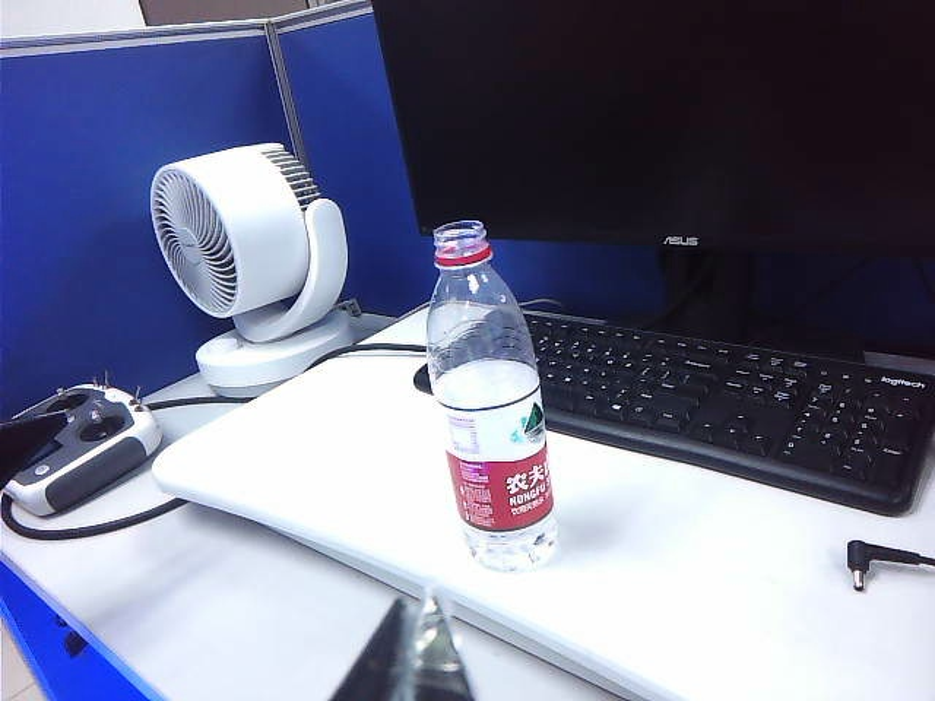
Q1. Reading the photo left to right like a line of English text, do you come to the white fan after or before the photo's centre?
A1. Before.

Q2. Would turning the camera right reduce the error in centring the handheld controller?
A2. No.

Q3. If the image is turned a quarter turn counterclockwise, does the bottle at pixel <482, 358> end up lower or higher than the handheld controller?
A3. Higher.

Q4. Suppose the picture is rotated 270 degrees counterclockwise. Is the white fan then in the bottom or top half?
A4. Top.

